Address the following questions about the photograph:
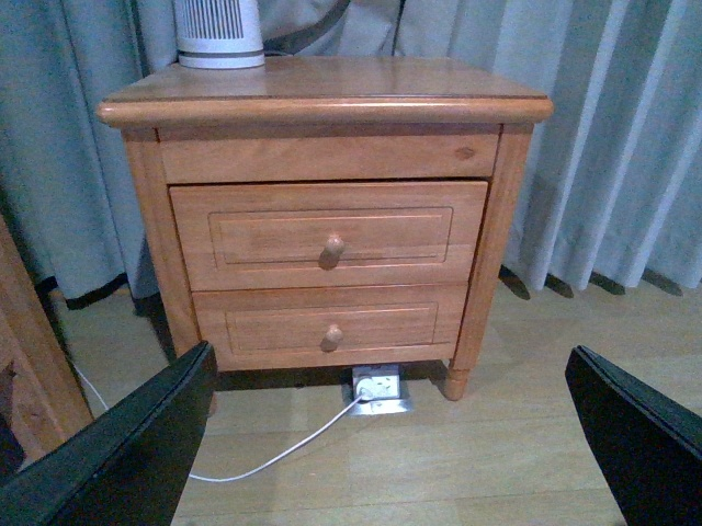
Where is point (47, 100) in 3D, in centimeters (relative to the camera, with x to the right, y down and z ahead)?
(-50.6, -28.3, 72.5)

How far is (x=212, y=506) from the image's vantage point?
574 mm

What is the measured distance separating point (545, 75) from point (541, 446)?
0.644 meters

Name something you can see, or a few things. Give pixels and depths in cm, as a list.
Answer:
- nightstand (330, 104): 43.2 cm
- floor (483, 449): 65.7 cm

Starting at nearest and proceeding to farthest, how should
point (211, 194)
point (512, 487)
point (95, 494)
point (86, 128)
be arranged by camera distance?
point (95, 494) → point (211, 194) → point (512, 487) → point (86, 128)

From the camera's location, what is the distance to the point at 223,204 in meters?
0.483

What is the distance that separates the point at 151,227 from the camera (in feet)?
1.590

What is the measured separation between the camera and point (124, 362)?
804mm

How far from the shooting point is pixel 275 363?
616 mm

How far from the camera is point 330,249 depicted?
0.522 m

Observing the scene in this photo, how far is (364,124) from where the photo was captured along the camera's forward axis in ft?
1.476

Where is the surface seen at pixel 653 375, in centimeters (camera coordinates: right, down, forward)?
(56.8, 19.9, 81.3)

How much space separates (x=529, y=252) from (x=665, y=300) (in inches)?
14.47

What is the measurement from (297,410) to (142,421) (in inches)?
26.79

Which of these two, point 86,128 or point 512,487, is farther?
point 86,128

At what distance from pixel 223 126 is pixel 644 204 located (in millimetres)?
879

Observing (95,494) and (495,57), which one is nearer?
(95,494)

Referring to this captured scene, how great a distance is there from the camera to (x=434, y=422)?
2.297ft
